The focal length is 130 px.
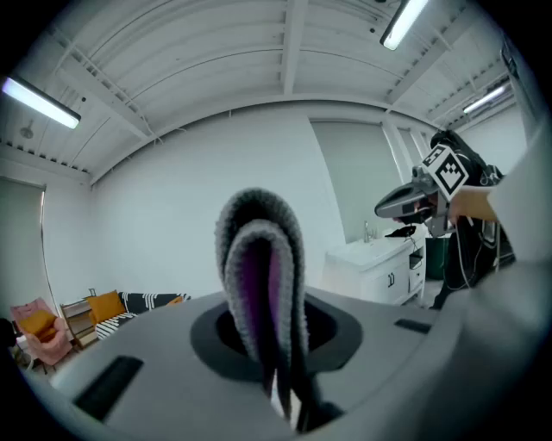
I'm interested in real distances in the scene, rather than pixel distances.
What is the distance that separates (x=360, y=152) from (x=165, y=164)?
2.680 metres

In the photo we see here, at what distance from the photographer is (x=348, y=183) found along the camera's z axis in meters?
1.447

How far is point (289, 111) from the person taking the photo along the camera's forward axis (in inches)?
54.68

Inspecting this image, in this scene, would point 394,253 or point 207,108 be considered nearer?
point 394,253

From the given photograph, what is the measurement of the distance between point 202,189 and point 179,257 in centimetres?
80.7

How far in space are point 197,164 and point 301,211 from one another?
129.6 cm

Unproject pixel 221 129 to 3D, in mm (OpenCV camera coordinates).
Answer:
(-659, -1128, 1342)

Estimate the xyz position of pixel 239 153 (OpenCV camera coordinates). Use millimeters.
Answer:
(-394, -750, 1327)

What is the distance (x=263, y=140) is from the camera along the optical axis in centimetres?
134.5

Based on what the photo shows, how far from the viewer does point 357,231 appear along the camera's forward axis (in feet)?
4.459

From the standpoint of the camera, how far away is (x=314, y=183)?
4.352ft

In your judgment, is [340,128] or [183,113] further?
[340,128]

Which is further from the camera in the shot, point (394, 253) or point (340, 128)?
point (340, 128)

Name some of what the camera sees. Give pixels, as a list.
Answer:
- cloth [258, 276]

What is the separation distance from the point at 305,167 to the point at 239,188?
2.450ft

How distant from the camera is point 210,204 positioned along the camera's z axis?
4.227ft

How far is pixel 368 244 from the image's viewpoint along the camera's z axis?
121.8 centimetres

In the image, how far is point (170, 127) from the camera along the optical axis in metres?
1.148
